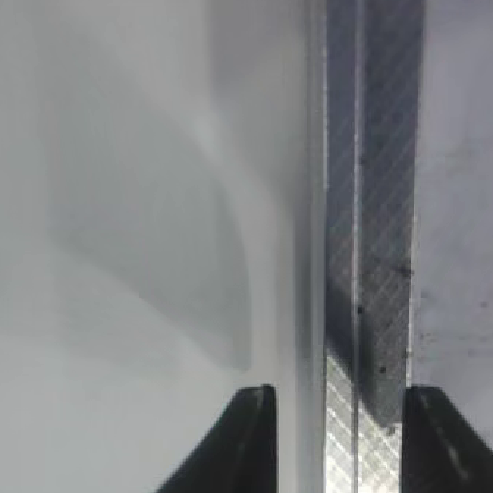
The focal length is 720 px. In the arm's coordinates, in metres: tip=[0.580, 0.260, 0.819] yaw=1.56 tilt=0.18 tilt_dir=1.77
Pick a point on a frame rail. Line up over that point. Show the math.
Frame rail: at (364, 216)
Where the gripper would land: (330, 410)
Offset right in the image ~ 0.006 m
Offset up in the image ~ 0.035 m
Image right, in the arm's axes = (cos(yaw), sin(yaw)) = (cos(1.56), sin(1.56)) = (0.011, 1.000)
Image up, in the arm's axes = (-sin(yaw), cos(yaw)) = (-1.000, 0.011)
Move = offset right * image right + offset up * image up = 0.006 * (0.011, 1.000) + 0.035 * (-1.000, 0.011) = (-0.035, 0.006) m
New position = tip + move = (0.580, 0.260) + (-0.035, 0.006) = (0.545, 0.266) m
Length of the move = sqrt((-0.035)**2 + 0.006**2) = 0.036 m
Already lined up (within 0.02 m)? 0.036 >= 0.02, so no
